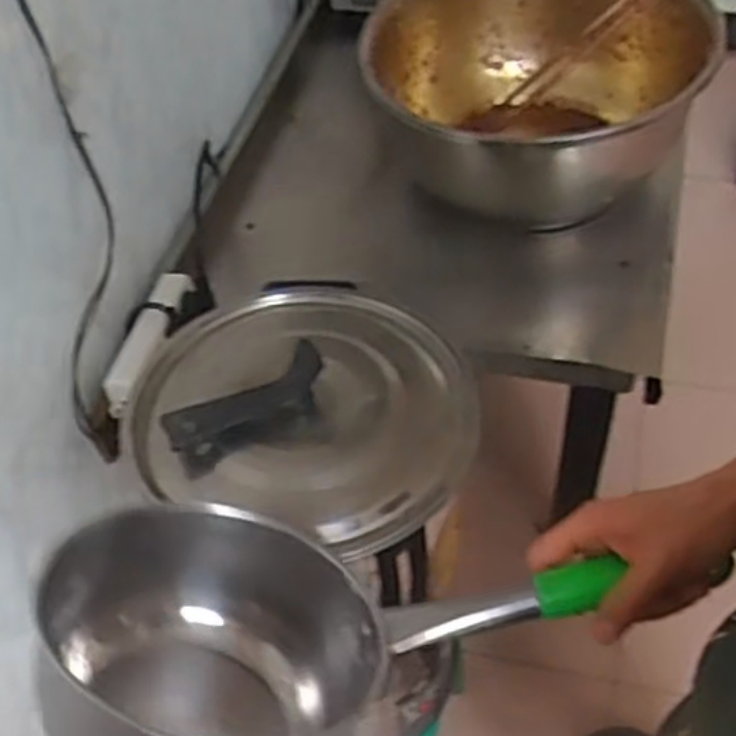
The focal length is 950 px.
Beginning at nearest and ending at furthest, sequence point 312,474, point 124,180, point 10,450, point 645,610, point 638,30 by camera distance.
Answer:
point 645,610 < point 312,474 < point 10,450 < point 124,180 < point 638,30

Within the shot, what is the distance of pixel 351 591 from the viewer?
0.523 meters

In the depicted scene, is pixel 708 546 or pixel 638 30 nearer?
pixel 708 546

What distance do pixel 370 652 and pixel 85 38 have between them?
63.1cm

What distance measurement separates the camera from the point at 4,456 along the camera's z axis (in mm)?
829

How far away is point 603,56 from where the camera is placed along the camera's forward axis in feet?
3.718

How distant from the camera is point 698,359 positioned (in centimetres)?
182.3

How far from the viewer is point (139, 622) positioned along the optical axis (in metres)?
0.552

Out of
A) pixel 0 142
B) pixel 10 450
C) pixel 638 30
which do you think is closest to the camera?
pixel 0 142

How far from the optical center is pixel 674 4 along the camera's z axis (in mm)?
1108

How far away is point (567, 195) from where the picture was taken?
1.053 metres

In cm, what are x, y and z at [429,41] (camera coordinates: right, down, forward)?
(7.4, -39.4, 118.8)

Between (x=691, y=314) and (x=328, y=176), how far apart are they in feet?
3.092

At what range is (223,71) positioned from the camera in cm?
112.3

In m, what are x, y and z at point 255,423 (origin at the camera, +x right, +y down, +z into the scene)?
(-0.078, 0.039, 0.652)

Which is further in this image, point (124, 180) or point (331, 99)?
point (331, 99)

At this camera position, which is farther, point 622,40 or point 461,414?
point 622,40

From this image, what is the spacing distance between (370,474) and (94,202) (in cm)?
43.1

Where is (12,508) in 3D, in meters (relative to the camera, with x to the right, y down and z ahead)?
(-0.325, 0.128, 0.853)

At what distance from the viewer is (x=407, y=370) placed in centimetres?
69.5

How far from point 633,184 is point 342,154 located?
36.8cm

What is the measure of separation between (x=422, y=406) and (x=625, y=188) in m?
0.513

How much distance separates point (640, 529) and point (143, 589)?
27.6 cm
